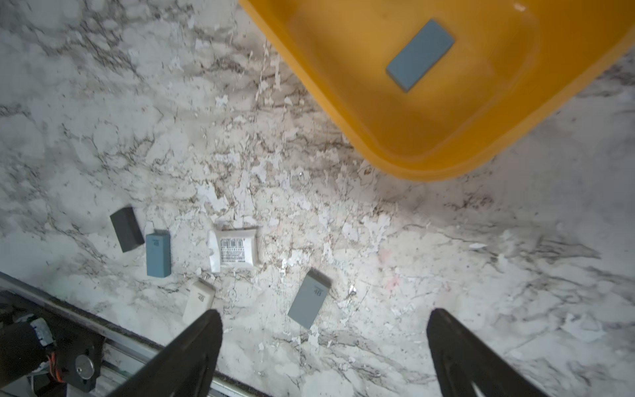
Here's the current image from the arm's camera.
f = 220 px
> If the grey eraser at pixel (309, 298) and the white eraser at pixel (199, 300) traded places, would the white eraser at pixel (199, 300) end up to the right or left of the grey eraser at pixel (309, 298)? Answer in JSON.
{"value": "right"}
> Dragging the white eraser at pixel (199, 300) to the right in the image: toward the centre or away from the centre? Answer in JSON.
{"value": "toward the centre"}
